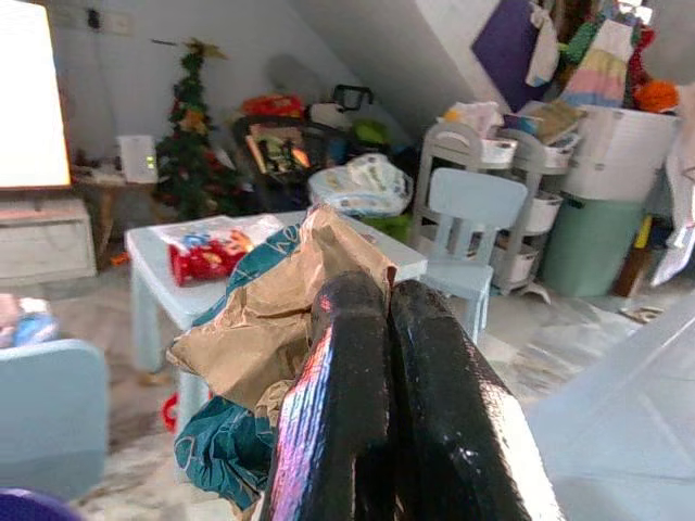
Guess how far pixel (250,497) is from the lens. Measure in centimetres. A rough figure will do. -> 11 centimetres.
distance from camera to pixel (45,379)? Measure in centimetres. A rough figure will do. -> 45 centimetres.
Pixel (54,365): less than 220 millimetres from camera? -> No.
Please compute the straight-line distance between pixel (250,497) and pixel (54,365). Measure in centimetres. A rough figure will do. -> 46 centimetres.
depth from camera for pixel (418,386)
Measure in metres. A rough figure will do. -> 0.06 metres.
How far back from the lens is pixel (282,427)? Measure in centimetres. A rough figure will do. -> 6 centimetres.
